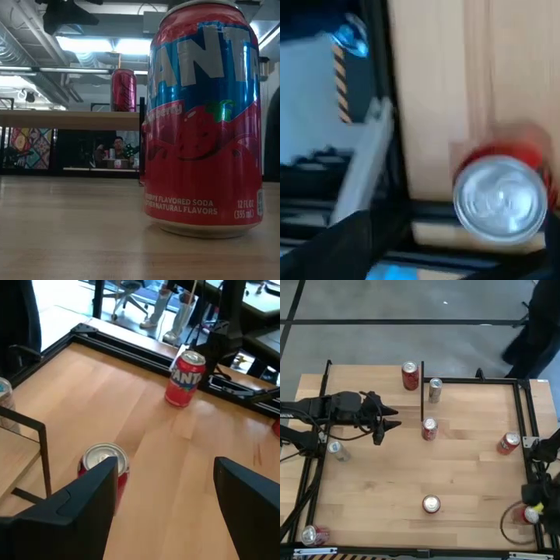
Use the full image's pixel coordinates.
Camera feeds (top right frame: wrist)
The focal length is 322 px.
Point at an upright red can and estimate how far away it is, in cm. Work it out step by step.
Pixel: (501, 197)
Edge pixels: (453, 192), (553, 192)
Apparent size = 553 − 453 = 100 px
Physical size ≈ 5.9 cm
Depth = focal length × physical size ÷ apparent size = 322 × 5.9 ÷ 100 = 19.0 cm
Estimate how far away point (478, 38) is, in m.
0.28
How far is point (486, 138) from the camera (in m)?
0.30
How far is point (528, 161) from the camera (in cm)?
18.3
